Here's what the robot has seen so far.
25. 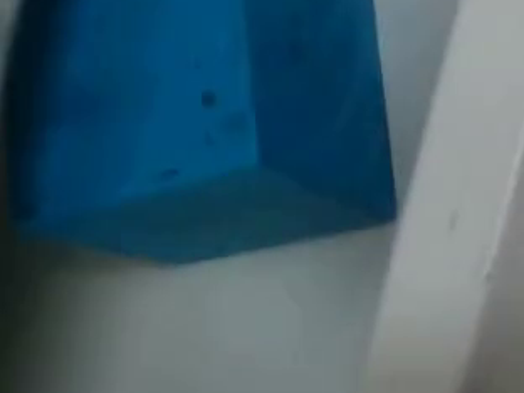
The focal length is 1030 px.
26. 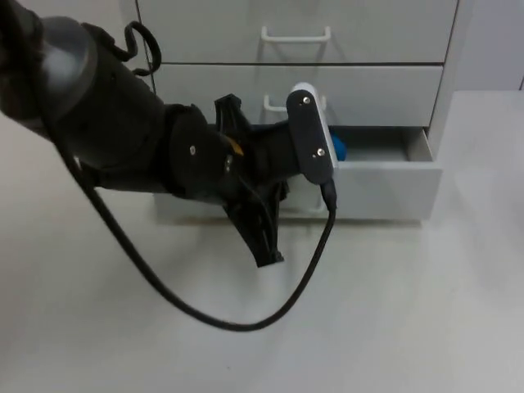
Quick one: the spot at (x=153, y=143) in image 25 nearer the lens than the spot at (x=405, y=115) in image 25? Yes
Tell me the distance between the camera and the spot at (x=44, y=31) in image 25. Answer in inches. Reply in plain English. The spot at (x=44, y=31) in image 25 sits 7.3 in from the camera.
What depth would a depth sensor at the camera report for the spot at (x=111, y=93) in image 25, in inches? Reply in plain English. In camera coordinates, the spot at (x=111, y=93) in image 25 has a depth of 6.9 in.
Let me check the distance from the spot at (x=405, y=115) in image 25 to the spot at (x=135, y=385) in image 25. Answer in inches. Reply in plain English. The 3D distance between the spot at (x=405, y=115) in image 25 and the spot at (x=135, y=385) in image 25 comes to 3.3 in.
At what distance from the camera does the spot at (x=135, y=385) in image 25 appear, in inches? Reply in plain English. The spot at (x=135, y=385) in image 25 has a depth from the camera of 8.9 in.
